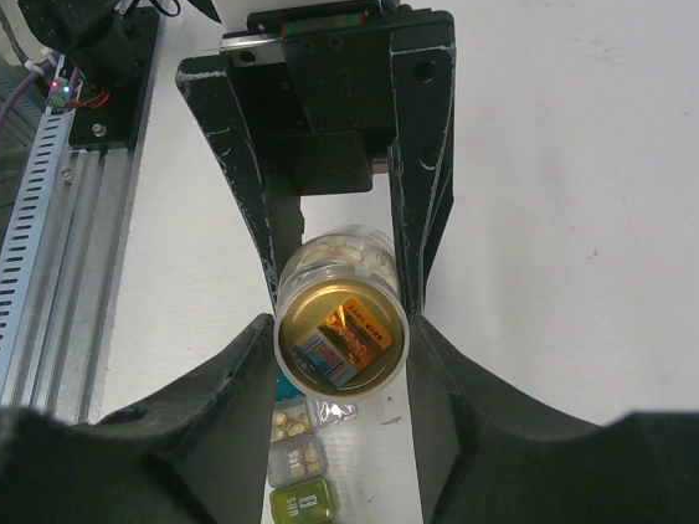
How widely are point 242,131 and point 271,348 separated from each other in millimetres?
94

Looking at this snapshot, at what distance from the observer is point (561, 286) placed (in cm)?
38.9

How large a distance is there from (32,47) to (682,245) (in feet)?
2.427

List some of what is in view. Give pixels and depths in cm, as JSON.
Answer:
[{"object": "metal rail", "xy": [24, 253], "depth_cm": 45.0}]

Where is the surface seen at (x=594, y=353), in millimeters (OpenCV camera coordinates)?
(186, 69, 365)

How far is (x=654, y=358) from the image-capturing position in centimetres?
35.9

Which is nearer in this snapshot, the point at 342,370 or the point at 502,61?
the point at 342,370

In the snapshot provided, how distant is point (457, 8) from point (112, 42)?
1.194 ft

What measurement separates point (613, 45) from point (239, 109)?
0.467 meters

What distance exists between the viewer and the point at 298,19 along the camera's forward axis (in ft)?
0.578

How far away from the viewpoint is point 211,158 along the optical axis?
18.62 inches

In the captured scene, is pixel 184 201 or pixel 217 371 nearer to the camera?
pixel 217 371

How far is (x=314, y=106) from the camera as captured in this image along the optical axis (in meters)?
0.197

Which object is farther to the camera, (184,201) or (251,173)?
(184,201)

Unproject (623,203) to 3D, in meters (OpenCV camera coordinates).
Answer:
(0.236, -0.051, 0.415)

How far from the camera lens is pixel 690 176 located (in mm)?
419

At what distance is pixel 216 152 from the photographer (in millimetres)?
194

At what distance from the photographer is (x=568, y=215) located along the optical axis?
414 millimetres
